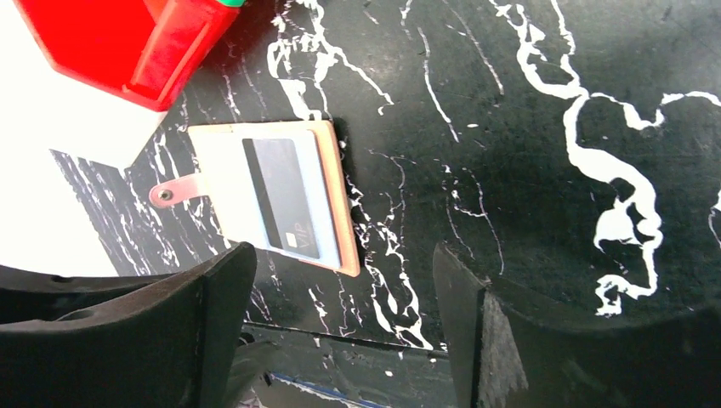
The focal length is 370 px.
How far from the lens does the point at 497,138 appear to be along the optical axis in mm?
163

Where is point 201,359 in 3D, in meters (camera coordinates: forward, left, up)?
(0.098, 0.043, -0.041)

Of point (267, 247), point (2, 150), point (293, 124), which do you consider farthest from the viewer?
point (2, 150)

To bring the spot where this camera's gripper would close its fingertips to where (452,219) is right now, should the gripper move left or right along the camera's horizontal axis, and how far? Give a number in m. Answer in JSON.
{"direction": "right", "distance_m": 0.056}

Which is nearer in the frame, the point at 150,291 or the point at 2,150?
the point at 150,291

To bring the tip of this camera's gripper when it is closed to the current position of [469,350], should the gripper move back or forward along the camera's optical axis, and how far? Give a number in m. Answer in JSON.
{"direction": "back", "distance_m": 0.049}

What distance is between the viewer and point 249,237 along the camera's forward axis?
307 mm

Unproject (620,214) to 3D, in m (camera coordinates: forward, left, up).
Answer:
(0.147, -0.104, -0.003)

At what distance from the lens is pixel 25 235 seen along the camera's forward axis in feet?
1.882

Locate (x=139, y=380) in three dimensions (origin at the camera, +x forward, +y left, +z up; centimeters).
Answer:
(7.0, 4.3, -3.3)

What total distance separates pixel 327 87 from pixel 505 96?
0.322 feet

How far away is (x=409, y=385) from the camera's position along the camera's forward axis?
274mm

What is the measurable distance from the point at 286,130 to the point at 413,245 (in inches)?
4.13

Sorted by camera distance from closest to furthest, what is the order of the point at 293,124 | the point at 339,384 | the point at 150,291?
the point at 150,291
the point at 293,124
the point at 339,384

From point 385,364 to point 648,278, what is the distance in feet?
0.619

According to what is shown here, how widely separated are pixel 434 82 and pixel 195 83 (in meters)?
0.198

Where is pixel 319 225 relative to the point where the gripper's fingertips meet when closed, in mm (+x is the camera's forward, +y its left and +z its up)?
(96, 20, 6)

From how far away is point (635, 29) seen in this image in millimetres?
122

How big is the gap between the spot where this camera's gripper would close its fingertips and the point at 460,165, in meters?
0.074

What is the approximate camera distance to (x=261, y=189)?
0.873 feet

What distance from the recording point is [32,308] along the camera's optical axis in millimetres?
164

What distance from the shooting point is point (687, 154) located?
12.7 centimetres

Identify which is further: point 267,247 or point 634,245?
point 267,247

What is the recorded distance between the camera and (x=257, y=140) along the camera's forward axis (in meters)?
0.247

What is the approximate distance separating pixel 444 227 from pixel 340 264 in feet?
0.273

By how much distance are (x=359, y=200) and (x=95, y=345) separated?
17.7 centimetres

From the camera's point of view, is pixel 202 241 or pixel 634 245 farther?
pixel 202 241
